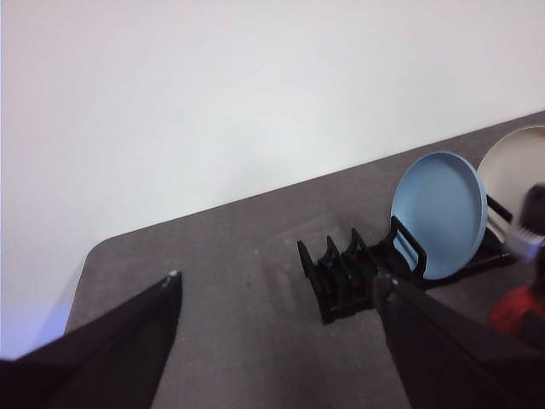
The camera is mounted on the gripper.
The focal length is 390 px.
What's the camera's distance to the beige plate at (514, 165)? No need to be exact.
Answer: 65 centimeters
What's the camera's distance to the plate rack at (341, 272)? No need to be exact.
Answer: 66 centimeters
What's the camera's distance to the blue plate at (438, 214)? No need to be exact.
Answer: 62 centimeters
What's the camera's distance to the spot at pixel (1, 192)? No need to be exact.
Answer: 81 centimeters
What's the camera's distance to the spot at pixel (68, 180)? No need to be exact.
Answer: 83 centimeters
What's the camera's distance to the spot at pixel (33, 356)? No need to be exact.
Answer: 8 centimeters
